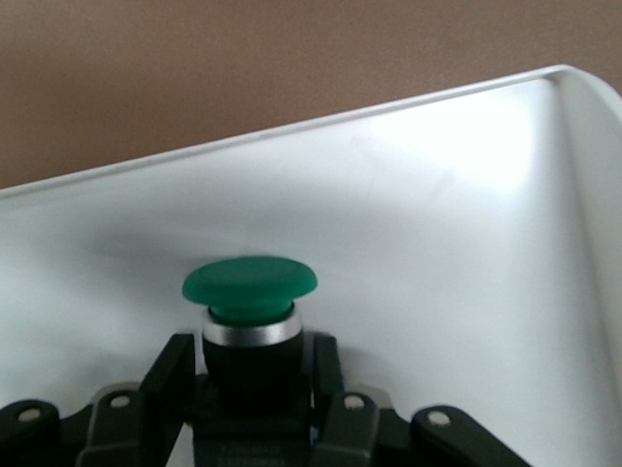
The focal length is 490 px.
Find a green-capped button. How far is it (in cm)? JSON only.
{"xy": [249, 292], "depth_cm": 13.5}
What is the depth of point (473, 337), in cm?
16.0
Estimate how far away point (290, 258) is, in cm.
16.1
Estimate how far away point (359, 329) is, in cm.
16.3
